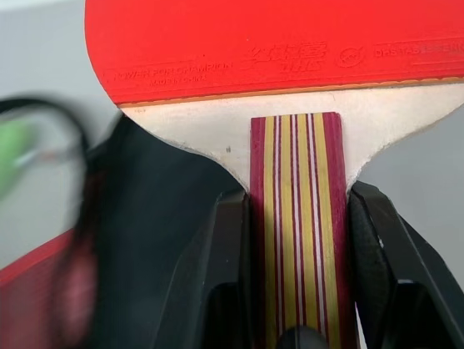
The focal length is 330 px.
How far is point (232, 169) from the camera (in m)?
0.093
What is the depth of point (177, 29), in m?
0.113
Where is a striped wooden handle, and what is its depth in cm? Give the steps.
Pixel: (296, 210)
Endpoints: (293, 114), (306, 325)
Span in pixels = sqrt((306 - 293)^2 + (325 - 114)^2) = 211 px
True span ≈ 5.4 cm
Depth = focal length * true span / span in pixels = 330 * 5.4 / 211 = 8.4 cm
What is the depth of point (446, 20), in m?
0.101
